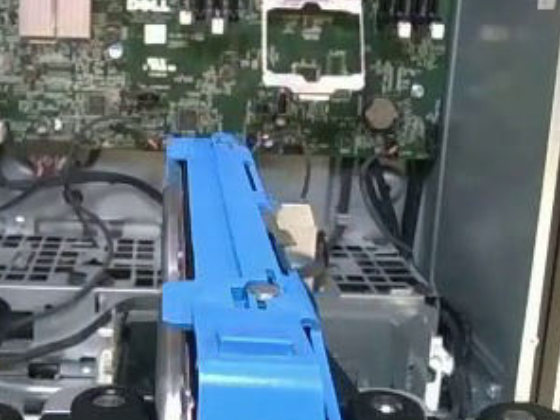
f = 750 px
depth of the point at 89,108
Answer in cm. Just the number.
47.1
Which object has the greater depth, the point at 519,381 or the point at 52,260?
point at 52,260
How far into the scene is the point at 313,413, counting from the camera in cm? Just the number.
10.4
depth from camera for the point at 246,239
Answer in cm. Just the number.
15.3
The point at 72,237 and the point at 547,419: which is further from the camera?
point at 72,237
